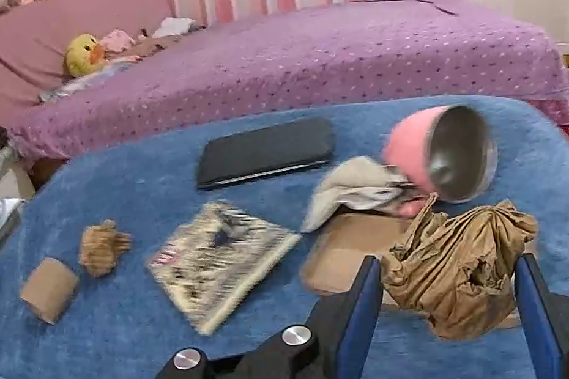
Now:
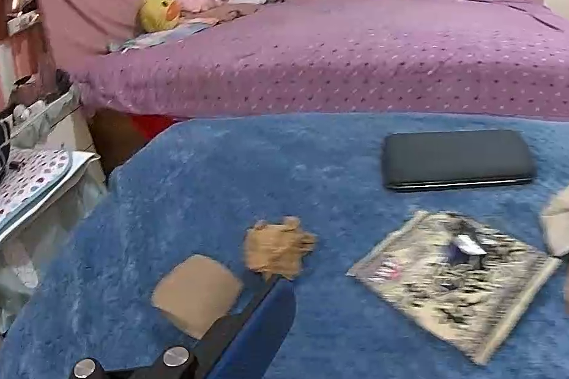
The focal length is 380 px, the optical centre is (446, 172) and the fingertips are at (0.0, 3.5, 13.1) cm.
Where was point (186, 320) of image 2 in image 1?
[40, 308]
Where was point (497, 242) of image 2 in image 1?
[238, 223]
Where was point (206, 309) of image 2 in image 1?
[51, 299]
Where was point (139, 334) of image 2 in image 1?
[19, 325]
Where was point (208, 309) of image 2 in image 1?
[52, 299]
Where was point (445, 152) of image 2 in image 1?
[249, 148]
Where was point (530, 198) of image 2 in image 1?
[317, 180]
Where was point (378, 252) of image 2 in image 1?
[166, 243]
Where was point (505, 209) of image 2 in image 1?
[290, 193]
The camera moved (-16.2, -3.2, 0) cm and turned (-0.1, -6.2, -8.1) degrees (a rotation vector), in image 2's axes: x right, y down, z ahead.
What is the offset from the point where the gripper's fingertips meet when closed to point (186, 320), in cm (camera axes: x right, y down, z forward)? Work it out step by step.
Same point in image 1: (40, 308)
Lens distortion: too large to triangulate
Depth by eye ≈ 18.7 cm
Right of the camera ≈ -16.7 cm
Down from the camera ≈ 9.5 cm
Offset = (right, down, depth) - fingertips = (-16.7, 9.5, 18.7) - (0.0, 3.5, 13.1) = (-16.7, 6.0, 5.6) cm
Between the fingers? no
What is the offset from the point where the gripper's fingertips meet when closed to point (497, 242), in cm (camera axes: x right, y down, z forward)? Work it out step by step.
Same point in image 1: (238, 223)
Lens distortion: too large to triangulate
Depth by eye ≈ 26.0 cm
Right of the camera = (x - centre x) * depth / focal length = (497 - 446) * 26.0 / 380 = 3.5 cm
Down from the camera = (y - centre y) * depth / focal length = (242 - 172) * 26.0 / 380 = 4.8 cm
Offset = (right, down, depth) - fingertips = (3.5, 4.8, 26.0) - (0.0, 3.5, 13.1) = (3.5, 1.3, 12.9) cm
Between the fingers? no
